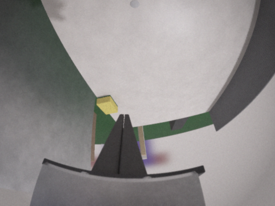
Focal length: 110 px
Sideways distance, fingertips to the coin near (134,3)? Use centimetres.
1.1 cm right

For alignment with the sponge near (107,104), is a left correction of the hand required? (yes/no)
Yes

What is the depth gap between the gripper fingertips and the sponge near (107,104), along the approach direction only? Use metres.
0.301 m

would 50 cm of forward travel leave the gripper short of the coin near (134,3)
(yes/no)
No

